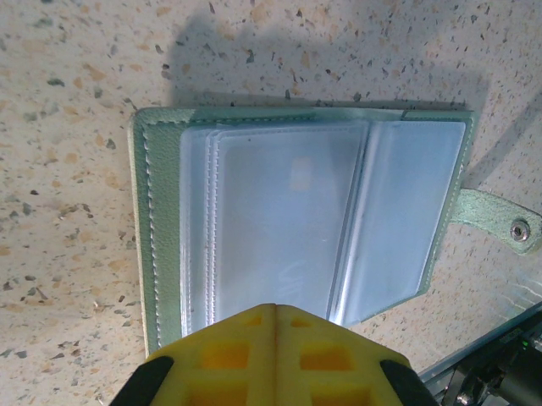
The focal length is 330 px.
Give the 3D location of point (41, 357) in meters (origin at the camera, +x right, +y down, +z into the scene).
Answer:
(-0.064, 0.043, 0.090)

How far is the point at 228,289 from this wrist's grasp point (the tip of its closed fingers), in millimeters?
20

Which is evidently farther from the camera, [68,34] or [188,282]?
[188,282]

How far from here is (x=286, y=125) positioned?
9.6 cm

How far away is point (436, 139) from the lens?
0.141m

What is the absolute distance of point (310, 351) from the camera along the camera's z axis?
0.071 meters

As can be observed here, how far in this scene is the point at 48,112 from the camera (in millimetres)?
72

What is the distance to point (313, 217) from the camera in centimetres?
11.4

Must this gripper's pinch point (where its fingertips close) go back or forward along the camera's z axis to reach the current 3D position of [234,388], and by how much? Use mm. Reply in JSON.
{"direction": "back", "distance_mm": 34}

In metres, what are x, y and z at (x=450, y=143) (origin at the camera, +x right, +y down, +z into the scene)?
(0.081, -0.027, 0.148)

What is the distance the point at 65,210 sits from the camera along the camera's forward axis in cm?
8.1

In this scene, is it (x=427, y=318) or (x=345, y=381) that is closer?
(x=345, y=381)

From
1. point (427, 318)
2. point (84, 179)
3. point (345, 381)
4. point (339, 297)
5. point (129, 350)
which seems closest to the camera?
point (345, 381)

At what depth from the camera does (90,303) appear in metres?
0.092

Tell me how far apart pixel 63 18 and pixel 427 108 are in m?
0.135

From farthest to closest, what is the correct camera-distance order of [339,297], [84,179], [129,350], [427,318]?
1. [427,318]
2. [339,297]
3. [129,350]
4. [84,179]

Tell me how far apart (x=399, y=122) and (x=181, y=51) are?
0.084 metres

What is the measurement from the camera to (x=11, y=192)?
0.241ft

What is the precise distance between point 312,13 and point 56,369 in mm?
128

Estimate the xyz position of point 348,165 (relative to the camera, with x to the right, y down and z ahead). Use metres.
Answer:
(0.027, -0.013, 0.114)

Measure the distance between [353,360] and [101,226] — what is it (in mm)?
70

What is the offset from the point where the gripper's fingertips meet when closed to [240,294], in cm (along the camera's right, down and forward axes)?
(-1.1, -0.4, 1.6)

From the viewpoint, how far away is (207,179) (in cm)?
8.8

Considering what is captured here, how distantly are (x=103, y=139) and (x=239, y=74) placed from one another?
0.131ft

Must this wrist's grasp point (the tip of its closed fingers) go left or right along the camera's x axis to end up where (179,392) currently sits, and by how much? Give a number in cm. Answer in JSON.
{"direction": "left", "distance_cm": 1.7}

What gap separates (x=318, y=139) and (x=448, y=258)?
0.154 metres
